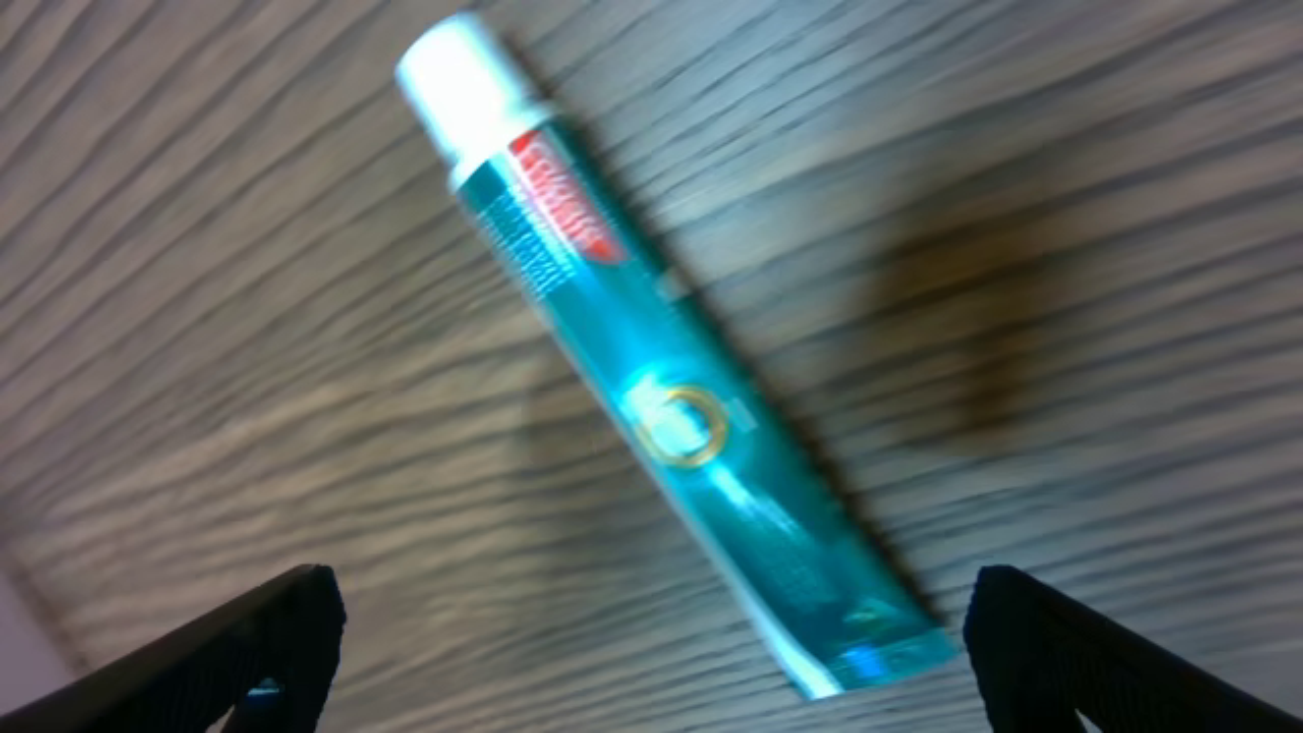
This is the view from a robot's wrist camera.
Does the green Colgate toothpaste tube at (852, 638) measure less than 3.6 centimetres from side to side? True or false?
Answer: True.
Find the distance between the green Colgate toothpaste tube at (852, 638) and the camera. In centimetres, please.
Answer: 12.6 centimetres.
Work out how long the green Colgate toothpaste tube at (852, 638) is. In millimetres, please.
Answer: 145 millimetres.
